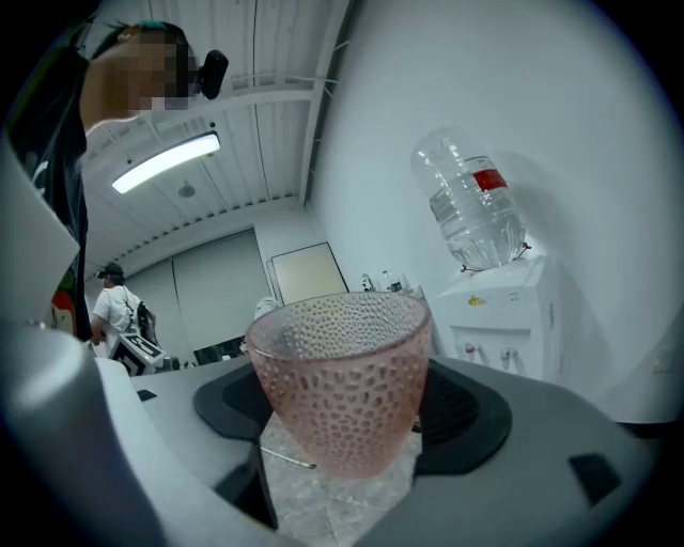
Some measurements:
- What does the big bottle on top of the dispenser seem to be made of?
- It seems to be made of clear plastic.
- How far away does pixel (328,160) sit from the point where this was shot? In feet, please.
- roughly 5.3 feet
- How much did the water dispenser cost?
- Can't tell from the photo.
- How far away does pixel (341,188) sit from the point where this was shot? In feet, please.
- roughly 5.1 feet
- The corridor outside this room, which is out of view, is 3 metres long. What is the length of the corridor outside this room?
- The corridor is 3 metres long.
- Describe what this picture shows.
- A wide-angle view from a gripper shows a textured pink cup between its jaws, with a water dispenser by a white wall and people in the room behind.
